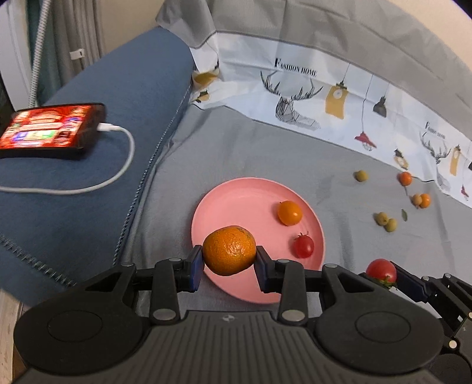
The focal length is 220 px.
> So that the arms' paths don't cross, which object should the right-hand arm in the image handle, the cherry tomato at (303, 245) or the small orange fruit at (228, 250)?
The cherry tomato
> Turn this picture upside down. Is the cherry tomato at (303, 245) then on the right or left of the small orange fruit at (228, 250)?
Left
